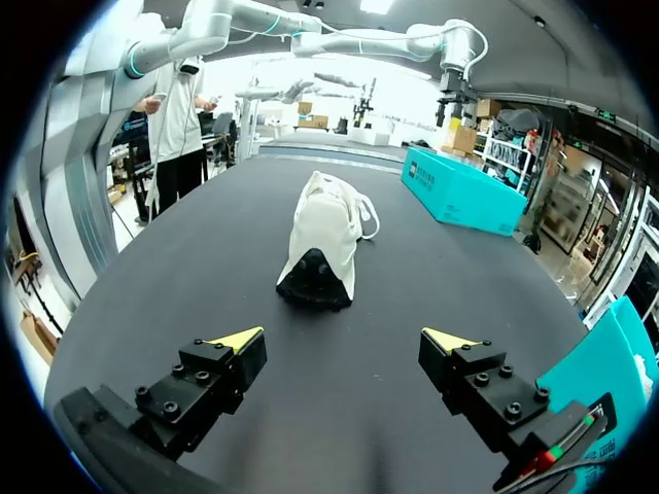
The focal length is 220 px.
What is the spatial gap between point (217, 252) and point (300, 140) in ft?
5.000

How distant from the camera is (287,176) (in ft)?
2.084

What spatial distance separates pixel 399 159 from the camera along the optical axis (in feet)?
4.459

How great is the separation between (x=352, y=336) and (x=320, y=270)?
3.10 inches

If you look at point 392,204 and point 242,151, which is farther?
point 242,151

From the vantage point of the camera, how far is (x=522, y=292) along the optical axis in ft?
1.032

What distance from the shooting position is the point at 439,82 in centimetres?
336.4

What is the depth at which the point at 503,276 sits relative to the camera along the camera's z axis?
1.152ft

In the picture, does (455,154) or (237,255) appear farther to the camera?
(455,154)

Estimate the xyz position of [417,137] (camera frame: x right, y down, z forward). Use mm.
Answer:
(1566, -2476, 3948)

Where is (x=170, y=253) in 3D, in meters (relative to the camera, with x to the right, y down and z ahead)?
(-0.278, 0.000, 0.265)

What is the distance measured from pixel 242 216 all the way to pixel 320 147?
1078mm

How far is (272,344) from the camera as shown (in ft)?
0.629

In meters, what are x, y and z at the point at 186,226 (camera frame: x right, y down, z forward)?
(-0.300, -0.051, 0.332)

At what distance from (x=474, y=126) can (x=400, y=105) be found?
1827 millimetres

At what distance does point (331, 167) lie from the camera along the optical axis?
2.647 ft

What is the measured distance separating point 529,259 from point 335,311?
0.566 meters

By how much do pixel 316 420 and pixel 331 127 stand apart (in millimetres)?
4509

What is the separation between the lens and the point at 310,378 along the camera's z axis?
0.170 m

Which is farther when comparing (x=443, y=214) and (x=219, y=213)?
(x=443, y=214)

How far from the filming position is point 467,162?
237.8cm

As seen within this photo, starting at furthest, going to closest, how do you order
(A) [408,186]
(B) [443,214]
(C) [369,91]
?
(C) [369,91], (A) [408,186], (B) [443,214]

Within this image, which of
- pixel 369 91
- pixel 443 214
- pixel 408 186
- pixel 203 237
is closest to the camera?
pixel 203 237
